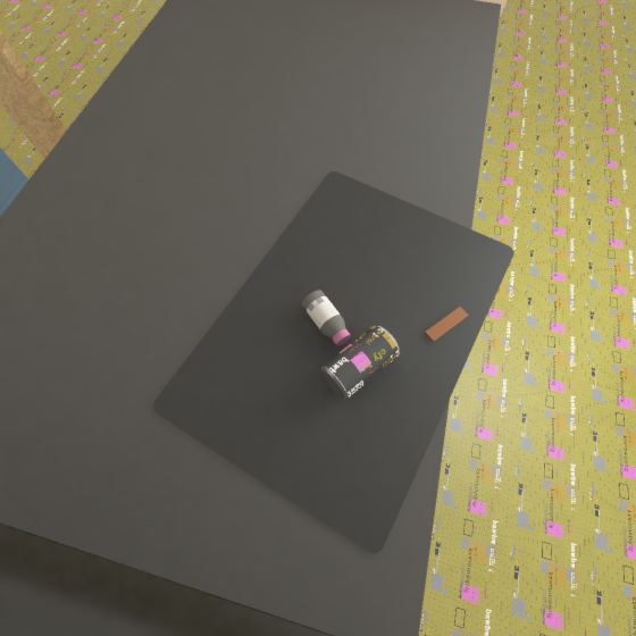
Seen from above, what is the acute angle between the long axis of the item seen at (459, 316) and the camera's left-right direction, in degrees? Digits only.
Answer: 36
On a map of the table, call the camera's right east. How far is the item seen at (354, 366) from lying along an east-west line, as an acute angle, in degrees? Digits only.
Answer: 39
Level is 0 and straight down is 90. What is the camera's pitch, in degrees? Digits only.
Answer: 65
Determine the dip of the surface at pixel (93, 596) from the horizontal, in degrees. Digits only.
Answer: 90
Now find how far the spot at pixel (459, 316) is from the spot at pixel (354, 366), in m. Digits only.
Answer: 0.24
